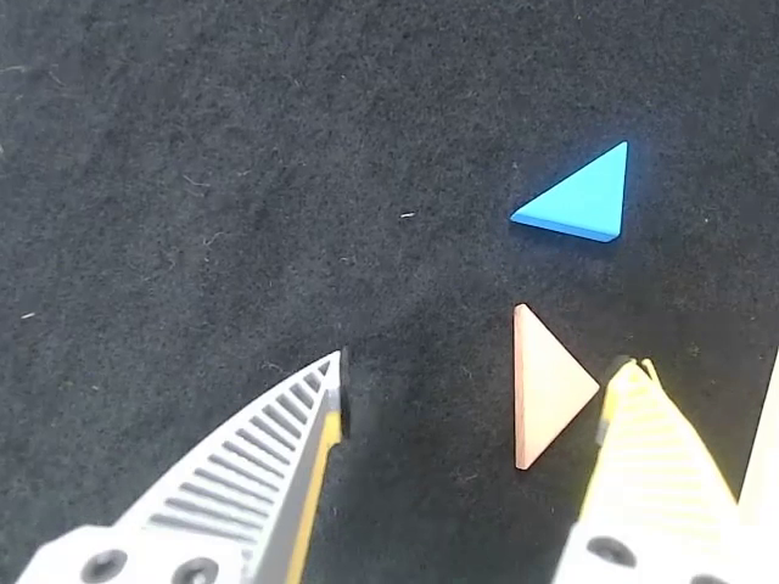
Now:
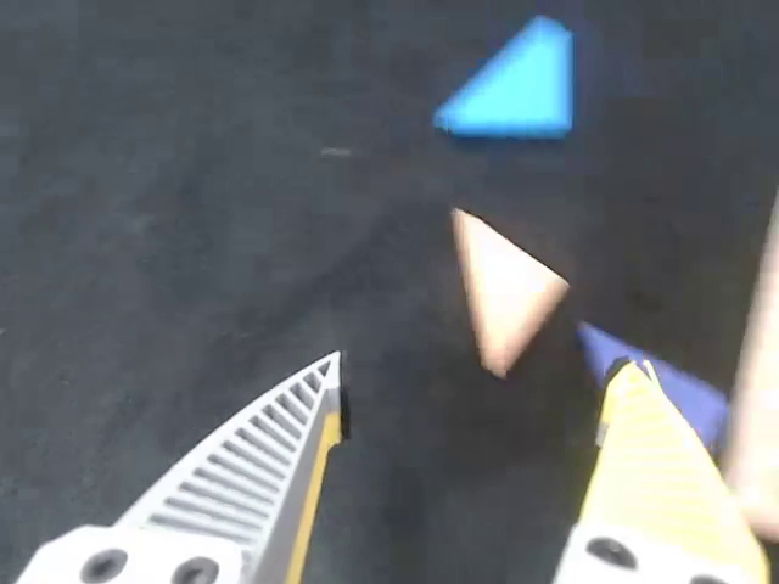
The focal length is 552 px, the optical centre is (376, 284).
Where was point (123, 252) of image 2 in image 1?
[185, 268]
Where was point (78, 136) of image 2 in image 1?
[166, 148]
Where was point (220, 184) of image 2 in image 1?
[294, 224]
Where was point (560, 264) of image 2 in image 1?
[598, 370]
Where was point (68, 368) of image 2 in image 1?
[102, 372]
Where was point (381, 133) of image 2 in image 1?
[455, 210]
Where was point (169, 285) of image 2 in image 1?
[223, 310]
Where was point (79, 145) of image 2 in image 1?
[166, 156]
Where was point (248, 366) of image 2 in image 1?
hidden
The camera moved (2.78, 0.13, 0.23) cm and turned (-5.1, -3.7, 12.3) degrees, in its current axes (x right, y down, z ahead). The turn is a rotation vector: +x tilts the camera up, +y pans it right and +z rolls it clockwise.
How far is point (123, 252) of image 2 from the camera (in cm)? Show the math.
Same point in image 1: (185, 268)
Lens distortion: small
With the camera's turn undone = (185, 268) rotated by (5.1, 3.7, -12.3) degrees = (219, 256)
Parallax in x = 219 - 123 = 96 px
Pixels from centre = 219 - 376 = -157 px
Depth = (focal length · move right - pixels from centre · move ahead) / parallax = (552 · 2.78 - (-157) · 0.23) / 96 = (1534.56 - (-36.11)) / 96 = 1570.67 / 96 = 16.4 cm
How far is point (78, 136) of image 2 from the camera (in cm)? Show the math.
Same point in image 1: (166, 148)
Lens distortion: small
With the camera's turn undone = (166, 148) rotated by (5.1, 3.7, -12.3) degrees = (172, 144)
Parallax in x = 172 - 78 = 94 px
Pixels from centre = 172 - 376 = -204 px
Depth = (focal length · move right - pixels from centre · move ahead) / parallax = (552 · 2.78 - (-204) · 0.23) / 94 = (1534.56 - (-46.92)) / 94 = 1581.48 / 94 = 16.8 cm
